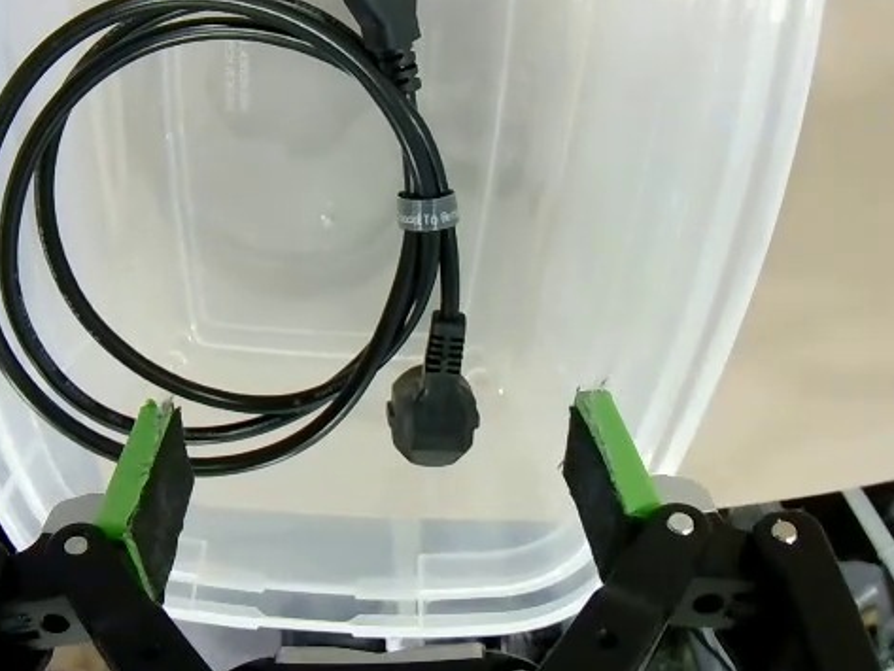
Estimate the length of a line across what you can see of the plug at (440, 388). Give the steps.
Physical size ≈ 2.8 cm
Endpoints: (392, 396), (467, 385)
Size in the image = √((467 − 392)² + (396 − 385)²) = 76 px
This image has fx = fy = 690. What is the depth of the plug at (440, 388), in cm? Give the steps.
Depth = focal length × physical size ÷ size in the image = 690 × 2.8 ÷ 76 = 25.4 cm
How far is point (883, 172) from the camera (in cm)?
26.0
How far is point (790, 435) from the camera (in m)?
0.34
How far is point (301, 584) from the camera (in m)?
0.22
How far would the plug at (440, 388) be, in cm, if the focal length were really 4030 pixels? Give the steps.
Depth = focal length × physical size ÷ size in the image = 4030 × 2.8 ÷ 76 = 148.5 cm
